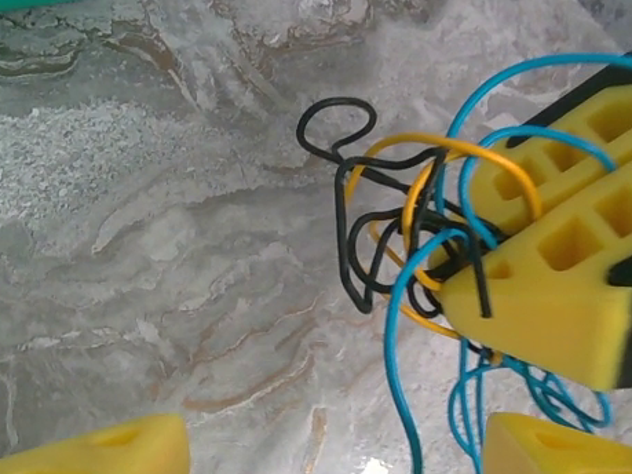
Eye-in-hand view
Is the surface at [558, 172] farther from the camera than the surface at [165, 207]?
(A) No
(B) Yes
A
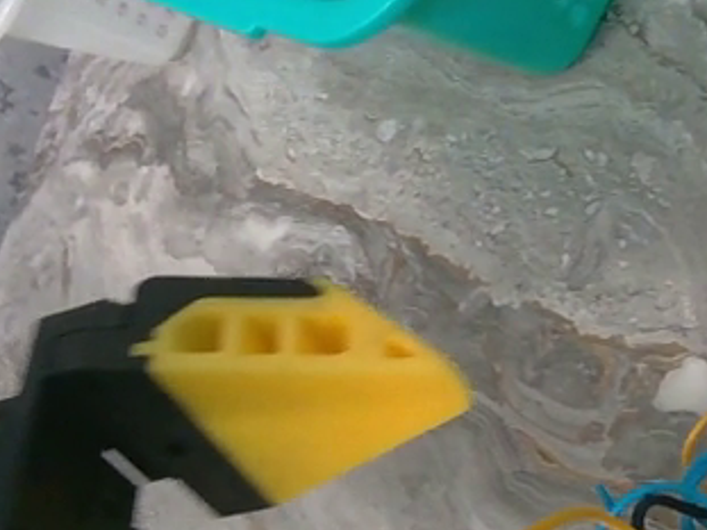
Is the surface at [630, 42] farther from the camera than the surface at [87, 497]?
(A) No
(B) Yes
B
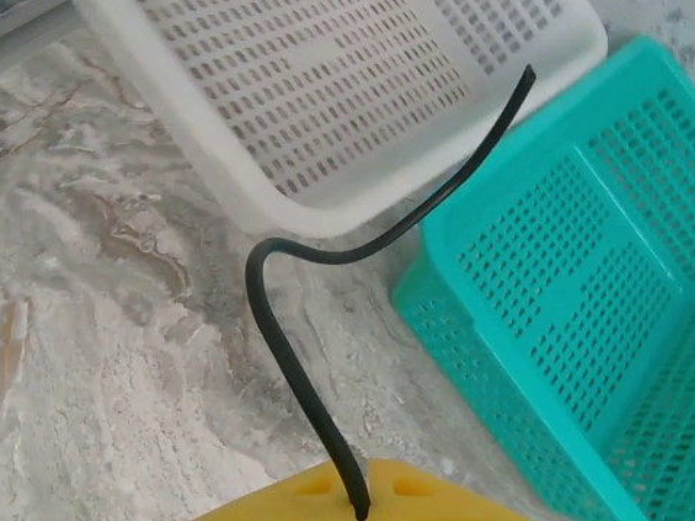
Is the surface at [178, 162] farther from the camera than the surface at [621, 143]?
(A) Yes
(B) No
B
